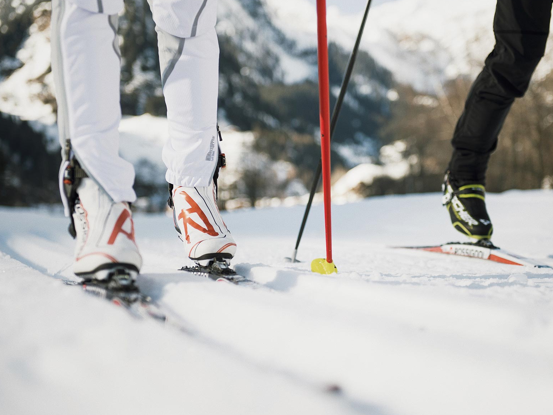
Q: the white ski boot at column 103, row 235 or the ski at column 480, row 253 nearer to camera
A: the white ski boot
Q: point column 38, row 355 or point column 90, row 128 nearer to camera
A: point column 38, row 355
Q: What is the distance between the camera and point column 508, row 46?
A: 1.60 m
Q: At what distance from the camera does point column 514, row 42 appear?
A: 1.58 m
